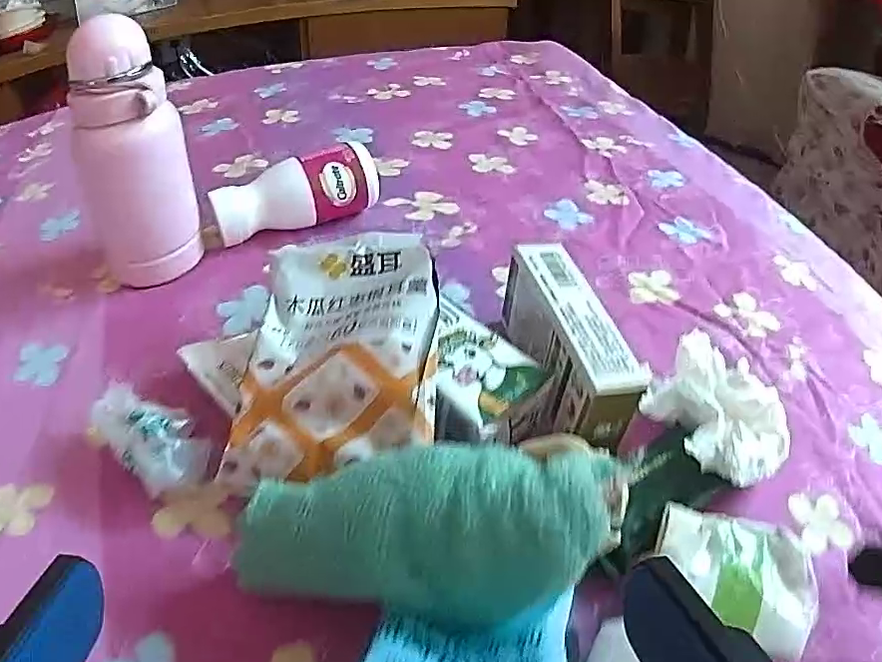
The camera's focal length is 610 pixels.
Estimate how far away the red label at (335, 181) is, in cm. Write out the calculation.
Actual size ≈ 4.6 cm
Endpoints: (327, 148), (345, 216)
Apparent size = √((345 − 327)² + (216 − 148)²) = 70 px
Distance = focal length × actual size ÷ apparent size = 610 × 4.6 ÷ 70 = 40.1 cm
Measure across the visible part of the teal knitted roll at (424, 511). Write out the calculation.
Actual size ≈ 5.1 cm
Endpoints: (417, 614), (429, 447)
Apparent size = √((429 − 417)² + (614 − 447)²) = 167 px
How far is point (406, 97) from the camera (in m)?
0.581
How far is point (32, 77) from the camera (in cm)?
112.5
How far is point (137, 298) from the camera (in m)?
0.356
